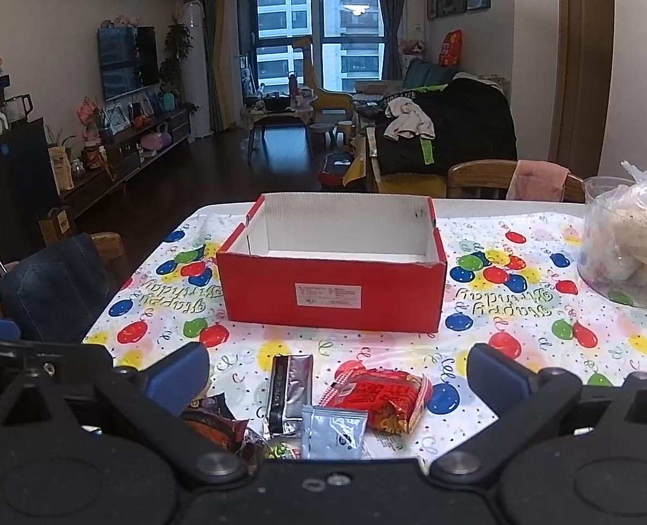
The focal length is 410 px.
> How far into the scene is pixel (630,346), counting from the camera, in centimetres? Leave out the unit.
43.4
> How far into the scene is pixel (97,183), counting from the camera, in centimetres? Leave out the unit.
271.7
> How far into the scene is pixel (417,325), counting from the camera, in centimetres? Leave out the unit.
50.9
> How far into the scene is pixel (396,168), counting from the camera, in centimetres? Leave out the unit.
220.7
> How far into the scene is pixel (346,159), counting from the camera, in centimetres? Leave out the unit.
326.4
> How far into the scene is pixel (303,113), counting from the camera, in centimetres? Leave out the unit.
355.8
